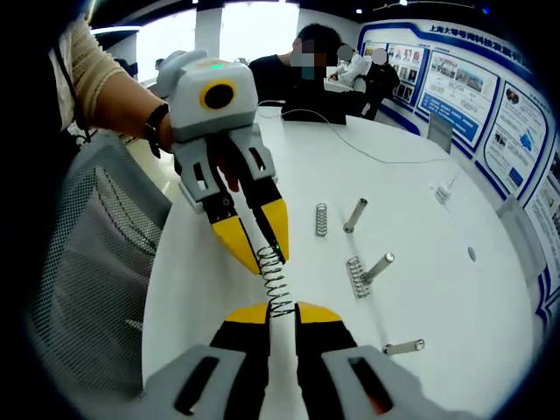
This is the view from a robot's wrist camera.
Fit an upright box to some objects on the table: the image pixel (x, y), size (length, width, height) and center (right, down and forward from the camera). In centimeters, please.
1. silver metal rod: [387, 259]; [1.2, 0.9, 5.7]; [10.7, 6.8, 17.9] cm
2. silver metal rod: [349, 227]; [1.4, 1.1, 5.5]; [10.1, 0.9, 23.5] cm

